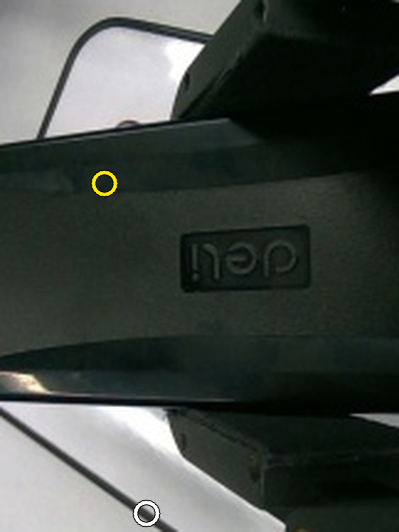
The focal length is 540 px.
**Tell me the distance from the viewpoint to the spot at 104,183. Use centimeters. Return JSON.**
{"value_cm": 8.8}

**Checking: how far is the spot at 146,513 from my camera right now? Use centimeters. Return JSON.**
{"value_cm": 18.1}

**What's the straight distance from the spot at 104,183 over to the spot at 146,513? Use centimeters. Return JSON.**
{"value_cm": 13.8}

